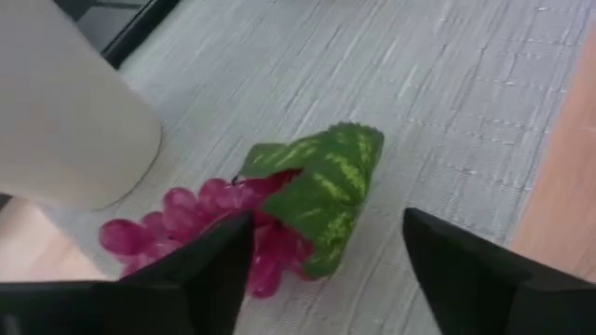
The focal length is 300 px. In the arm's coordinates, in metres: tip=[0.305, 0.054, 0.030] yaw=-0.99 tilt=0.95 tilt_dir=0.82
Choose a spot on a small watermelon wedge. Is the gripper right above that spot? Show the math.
Small watermelon wedge: at (320, 190)
Spot straight below the gripper: (333, 230)
Offset right in the image ≈ -0.002 m
Offset up in the image ≈ 0.012 m
Image right, in the arm's axes = (cos(yaw), sin(yaw)) = (cos(-0.99), sin(-0.99)) = (0.549, -0.836)
Image up, in the arm's axes = (-sin(yaw), cos(yaw)) = (0.836, 0.549)
Move = offset right × image right + offset up × image up = -0.002 × (0.549, -0.836) + 0.012 × (0.836, 0.549) = (0.009, 0.008) m
New position = tip + move = (0.305, 0.054) + (0.009, 0.008) = (0.314, 0.062) m
Distance to move = √(0.009² + 0.008²) = 0.012 m
Lined up (within 0.02 m)? 0.012 < 0.02, so yes
